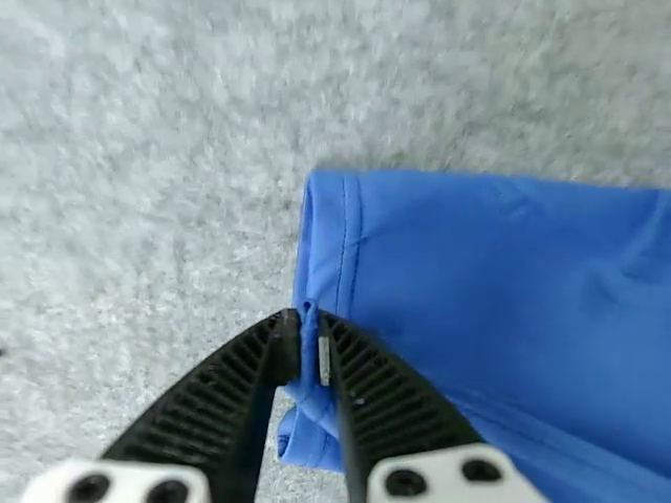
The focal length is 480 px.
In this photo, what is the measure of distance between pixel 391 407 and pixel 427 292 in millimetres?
68

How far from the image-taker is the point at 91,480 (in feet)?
0.238

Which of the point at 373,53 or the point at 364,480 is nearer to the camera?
the point at 364,480

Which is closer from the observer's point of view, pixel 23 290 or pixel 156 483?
pixel 156 483

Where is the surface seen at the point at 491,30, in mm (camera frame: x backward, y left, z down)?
(-158, -56, -71)

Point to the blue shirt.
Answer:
[494, 292]

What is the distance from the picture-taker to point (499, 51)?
0.160 meters

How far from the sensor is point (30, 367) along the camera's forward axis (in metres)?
0.203

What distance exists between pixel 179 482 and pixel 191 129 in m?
0.125

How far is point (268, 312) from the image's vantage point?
0.194m

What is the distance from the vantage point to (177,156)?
0.171m

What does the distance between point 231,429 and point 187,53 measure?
0.410 feet

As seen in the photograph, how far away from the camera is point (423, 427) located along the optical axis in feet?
0.284

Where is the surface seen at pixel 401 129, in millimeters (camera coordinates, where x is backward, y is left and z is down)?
(-168, -28, -41)

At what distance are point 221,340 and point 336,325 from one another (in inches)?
3.53

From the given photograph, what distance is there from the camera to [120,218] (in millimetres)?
179

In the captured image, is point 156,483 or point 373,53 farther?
point 373,53

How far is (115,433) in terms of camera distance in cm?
21.6
